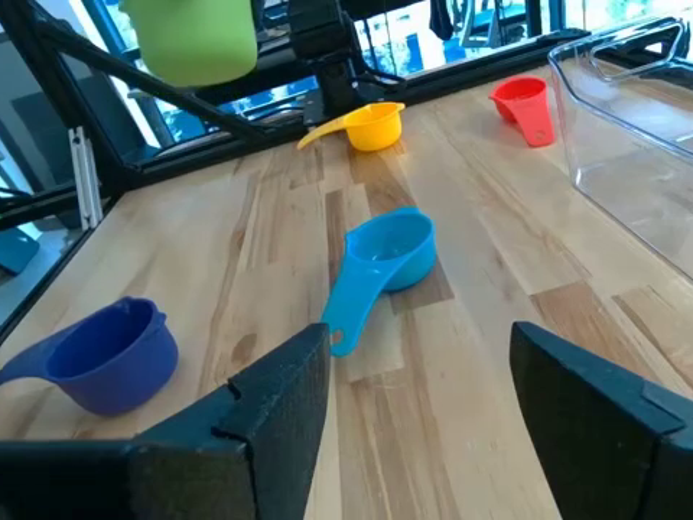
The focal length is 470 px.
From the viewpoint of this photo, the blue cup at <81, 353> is 12.9 inches away.
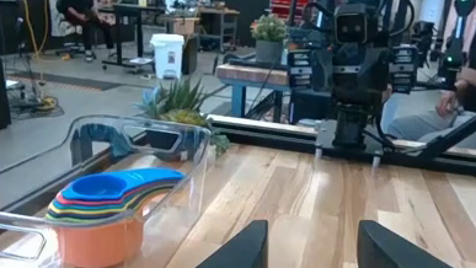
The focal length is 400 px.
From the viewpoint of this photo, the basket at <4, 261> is 15.1 inches away.
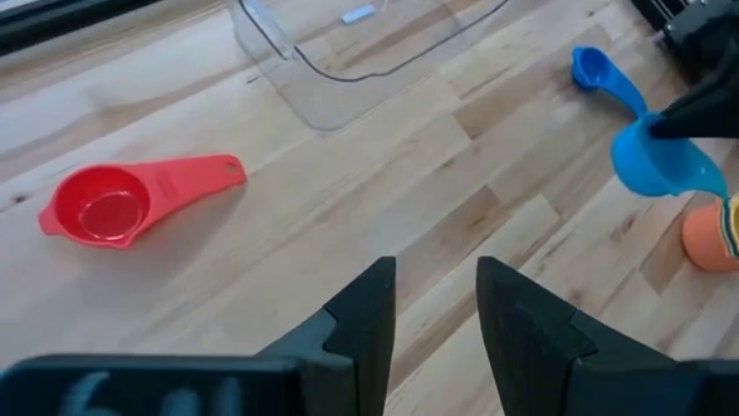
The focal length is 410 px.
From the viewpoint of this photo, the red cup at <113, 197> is 12.2 inches away.
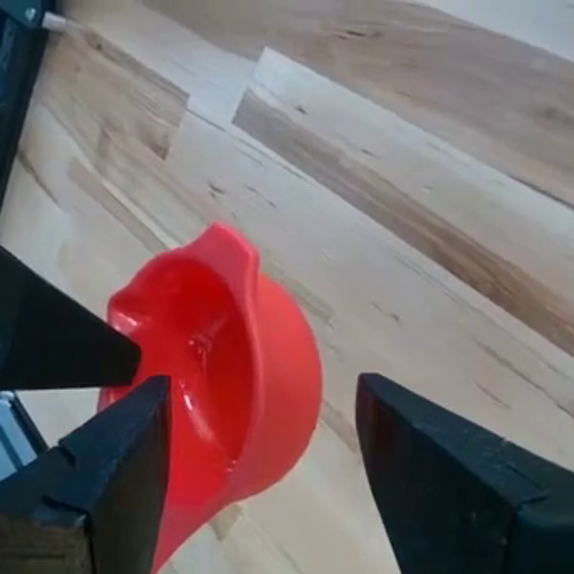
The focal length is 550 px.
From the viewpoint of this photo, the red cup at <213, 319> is 5.6 inches away.
